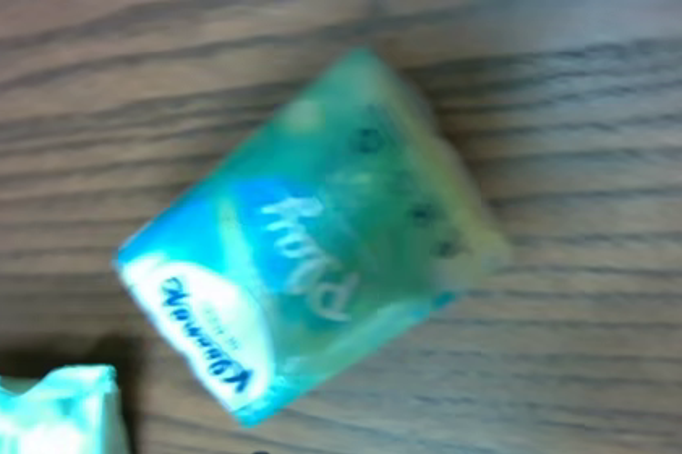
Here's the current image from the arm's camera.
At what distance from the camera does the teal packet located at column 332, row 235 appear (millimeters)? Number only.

102

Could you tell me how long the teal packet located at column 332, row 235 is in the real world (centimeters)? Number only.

7.3

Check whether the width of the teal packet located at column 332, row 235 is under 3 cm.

No

